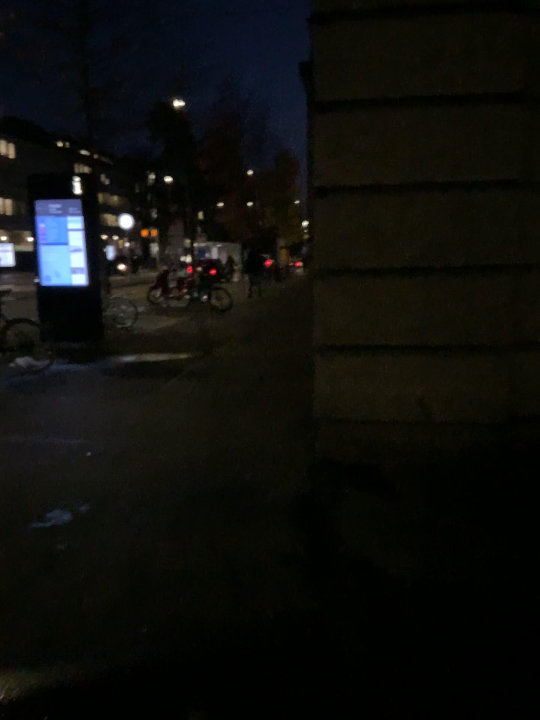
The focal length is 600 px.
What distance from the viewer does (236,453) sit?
433cm

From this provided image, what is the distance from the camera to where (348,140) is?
12.3ft

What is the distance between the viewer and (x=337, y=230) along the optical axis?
384 cm

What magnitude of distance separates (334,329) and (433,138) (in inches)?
51.7

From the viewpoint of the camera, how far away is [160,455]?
4.23 meters

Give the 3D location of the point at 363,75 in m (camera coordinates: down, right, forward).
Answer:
(-1.68, 0.57, 3.66)

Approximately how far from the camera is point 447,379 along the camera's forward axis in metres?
3.93

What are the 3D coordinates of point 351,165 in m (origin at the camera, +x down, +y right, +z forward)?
(-1.17, 0.52, 3.79)

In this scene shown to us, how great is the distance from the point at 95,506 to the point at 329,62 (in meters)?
2.96

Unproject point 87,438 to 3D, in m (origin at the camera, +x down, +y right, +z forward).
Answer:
(0.66, -1.39, 4.60)

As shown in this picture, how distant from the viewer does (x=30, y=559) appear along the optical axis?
2.76 m

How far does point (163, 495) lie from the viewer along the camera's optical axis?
3.54 m

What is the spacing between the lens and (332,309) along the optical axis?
12.8 ft

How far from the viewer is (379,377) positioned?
3.98 metres
